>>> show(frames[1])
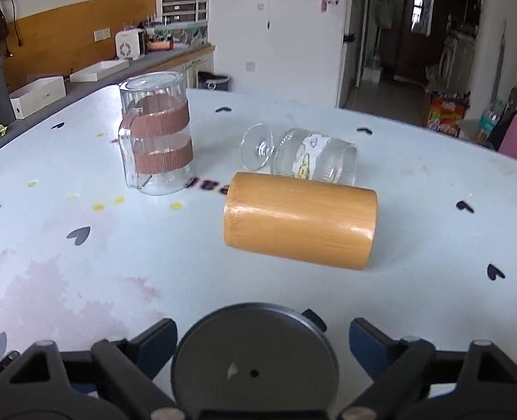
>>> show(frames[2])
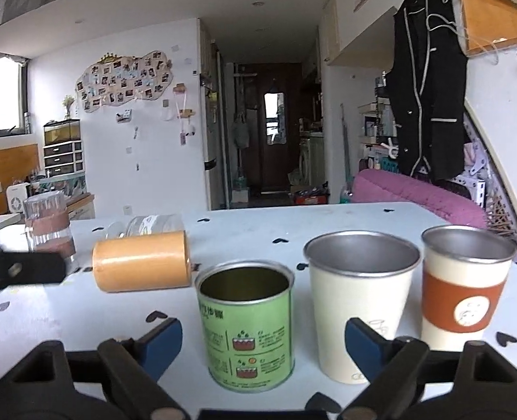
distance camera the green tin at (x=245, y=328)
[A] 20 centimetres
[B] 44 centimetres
A

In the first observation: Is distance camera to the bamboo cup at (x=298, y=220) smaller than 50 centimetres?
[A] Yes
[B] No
A

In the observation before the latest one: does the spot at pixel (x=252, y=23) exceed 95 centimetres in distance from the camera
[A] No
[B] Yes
B

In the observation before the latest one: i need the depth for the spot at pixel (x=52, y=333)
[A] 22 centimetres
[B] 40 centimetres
A

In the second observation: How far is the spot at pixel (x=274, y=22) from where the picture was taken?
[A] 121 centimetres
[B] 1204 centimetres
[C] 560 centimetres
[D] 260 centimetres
D

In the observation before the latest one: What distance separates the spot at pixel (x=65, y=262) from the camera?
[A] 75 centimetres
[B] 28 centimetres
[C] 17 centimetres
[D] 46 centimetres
B

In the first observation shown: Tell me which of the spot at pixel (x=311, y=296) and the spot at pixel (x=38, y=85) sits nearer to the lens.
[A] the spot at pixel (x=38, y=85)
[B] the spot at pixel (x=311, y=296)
B

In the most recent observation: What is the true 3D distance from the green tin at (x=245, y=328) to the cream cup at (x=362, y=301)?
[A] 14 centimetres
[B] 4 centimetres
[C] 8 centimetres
C

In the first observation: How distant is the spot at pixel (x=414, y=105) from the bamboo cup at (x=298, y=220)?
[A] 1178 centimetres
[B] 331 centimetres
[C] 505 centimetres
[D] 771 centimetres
B

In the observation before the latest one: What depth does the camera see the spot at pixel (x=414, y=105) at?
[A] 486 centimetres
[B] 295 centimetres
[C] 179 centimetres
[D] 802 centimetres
B

